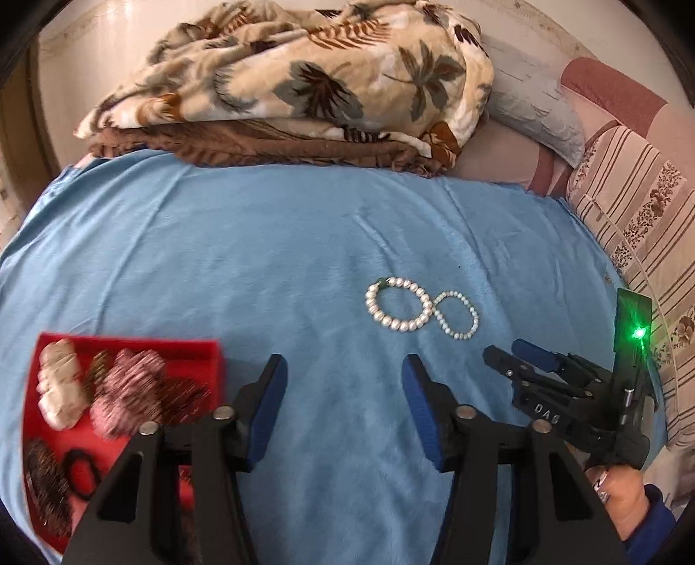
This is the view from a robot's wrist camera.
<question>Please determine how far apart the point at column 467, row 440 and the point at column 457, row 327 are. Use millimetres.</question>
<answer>Looks like 223mm.</answer>
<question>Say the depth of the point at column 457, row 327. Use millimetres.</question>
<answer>About 269mm.</answer>
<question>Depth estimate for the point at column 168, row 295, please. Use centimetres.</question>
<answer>I'd say 24.0cm.</answer>
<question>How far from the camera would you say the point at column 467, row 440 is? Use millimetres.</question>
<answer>The camera is 62mm from the point at column 467, row 440.</answer>
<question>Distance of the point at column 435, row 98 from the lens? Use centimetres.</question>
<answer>Somewhere near 36.3cm.</answer>
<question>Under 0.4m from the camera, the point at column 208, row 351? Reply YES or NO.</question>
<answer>YES.</answer>
